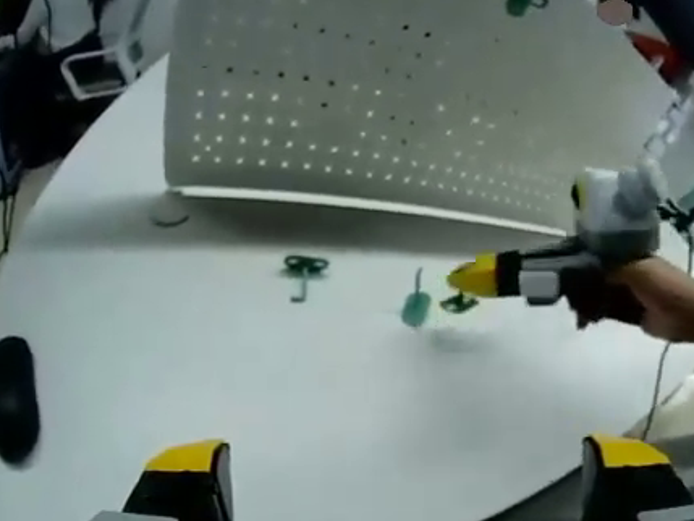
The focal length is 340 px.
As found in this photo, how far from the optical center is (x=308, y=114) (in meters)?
0.34

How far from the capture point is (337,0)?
0.820 feet

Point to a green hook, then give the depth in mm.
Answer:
(458, 303), 306 mm

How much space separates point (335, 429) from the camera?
23.9 centimetres

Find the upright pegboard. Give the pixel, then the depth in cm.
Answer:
(366, 49), 29.3 cm

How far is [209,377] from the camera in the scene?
0.795 feet

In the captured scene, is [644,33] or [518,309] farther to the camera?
[644,33]

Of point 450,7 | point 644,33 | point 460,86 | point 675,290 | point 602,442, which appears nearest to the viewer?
point 602,442

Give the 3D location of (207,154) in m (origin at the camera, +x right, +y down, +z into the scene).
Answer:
(-0.156, -0.116, 0.345)

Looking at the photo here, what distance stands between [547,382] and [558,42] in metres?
0.41

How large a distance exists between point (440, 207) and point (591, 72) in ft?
0.98

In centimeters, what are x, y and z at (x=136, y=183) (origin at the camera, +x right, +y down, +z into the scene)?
(-26.9, -9.9, 36.9)

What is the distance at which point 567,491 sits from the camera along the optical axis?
227mm

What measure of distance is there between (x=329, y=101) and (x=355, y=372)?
0.27 m

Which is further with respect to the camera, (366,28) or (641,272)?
(366,28)

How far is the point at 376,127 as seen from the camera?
36.3 centimetres

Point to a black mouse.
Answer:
(5,397)

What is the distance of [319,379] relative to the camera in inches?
10.48

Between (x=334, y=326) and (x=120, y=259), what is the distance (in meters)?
0.23

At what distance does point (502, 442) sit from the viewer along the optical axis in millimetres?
255

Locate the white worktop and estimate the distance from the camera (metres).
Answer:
[204,421], 0.217 metres
